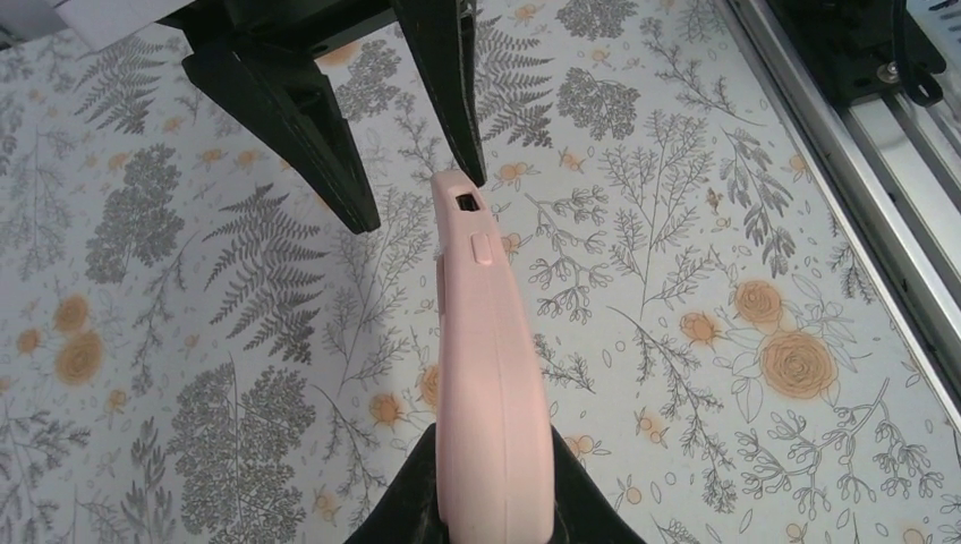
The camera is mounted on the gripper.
**Question:** In the eye-in-hand camera, how far vertically is the pink case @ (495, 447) from the gripper's approach line? Round it. Answer in a sentence.
**Answer:** In the wrist camera image, the vertical offset of the pink case from the gripper's pointing line is 1 inch up.

